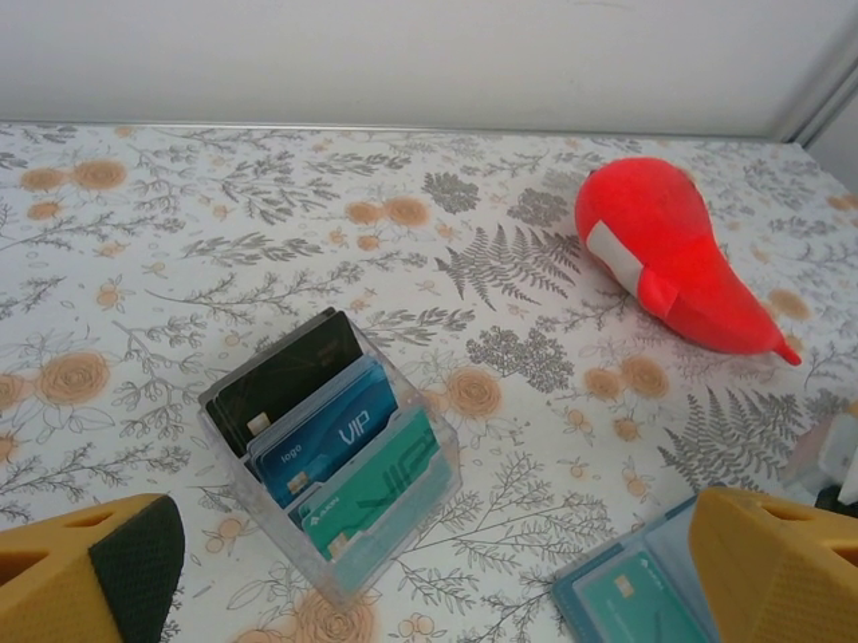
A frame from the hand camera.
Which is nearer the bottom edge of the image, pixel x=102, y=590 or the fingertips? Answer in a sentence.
Pixel x=102, y=590 is nearer the bottom of the image than the fingertips.
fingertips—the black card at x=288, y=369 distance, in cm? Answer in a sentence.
Measured from the fingertips, the black card at x=288, y=369 is 20.9 cm away.
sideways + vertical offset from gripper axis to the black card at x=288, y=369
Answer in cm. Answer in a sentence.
The sideways and vertical offset from the gripper's axis to the black card at x=288, y=369 is 7.7 cm left and 7.5 cm down.
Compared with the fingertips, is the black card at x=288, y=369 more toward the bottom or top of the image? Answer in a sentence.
The black card at x=288, y=369 is closer to the top edge than the fingertips.
